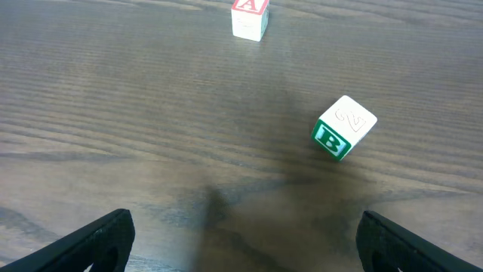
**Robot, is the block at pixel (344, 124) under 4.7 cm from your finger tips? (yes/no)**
no

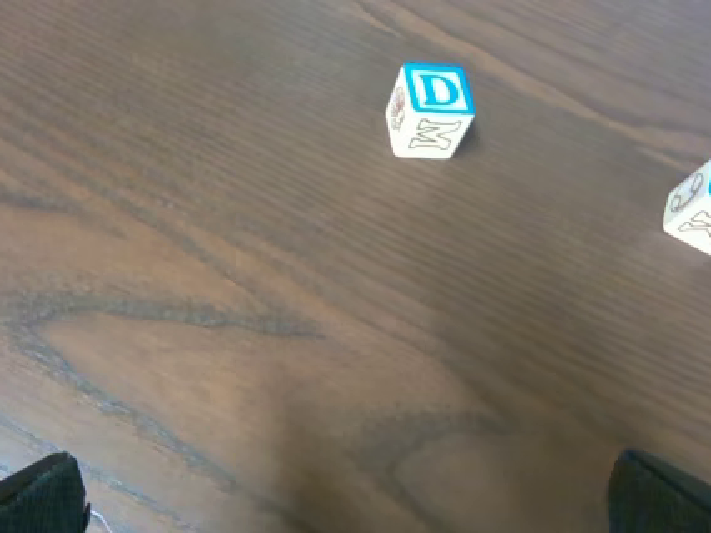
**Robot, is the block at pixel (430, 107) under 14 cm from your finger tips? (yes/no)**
no

